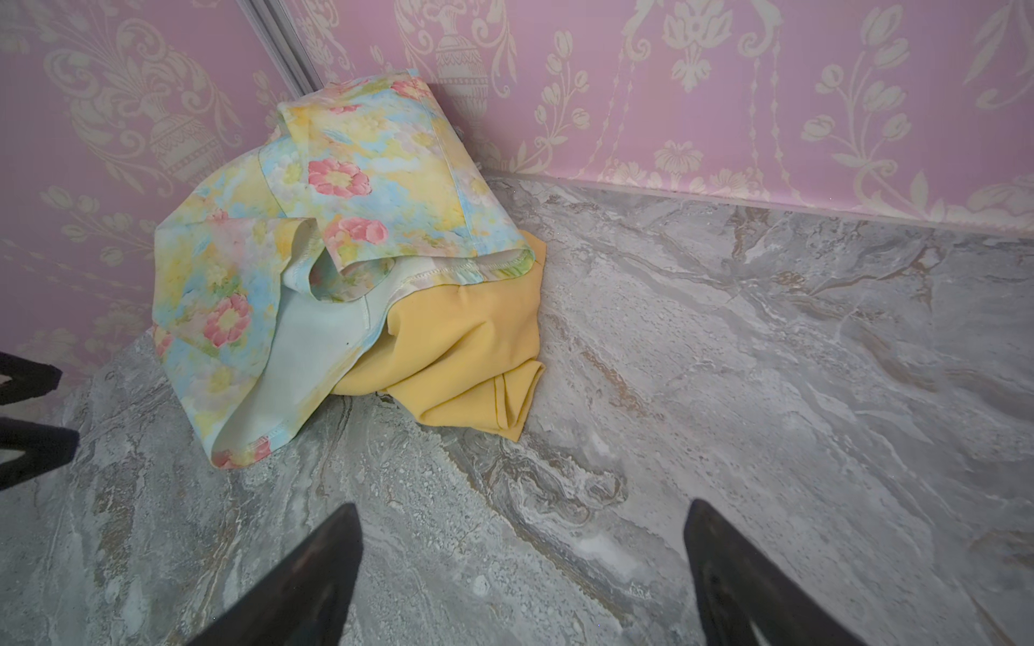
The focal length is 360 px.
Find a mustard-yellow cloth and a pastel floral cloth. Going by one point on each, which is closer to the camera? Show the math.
Mustard-yellow cloth: pixel (454, 353), depth ≈ 27.2 cm
Pastel floral cloth: pixel (364, 191), depth ≈ 31.6 cm
Comparison: 27.2 < 31.6
Answer: mustard-yellow cloth
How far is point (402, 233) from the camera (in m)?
0.301
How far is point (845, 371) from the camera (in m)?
0.261
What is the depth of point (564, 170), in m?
0.500
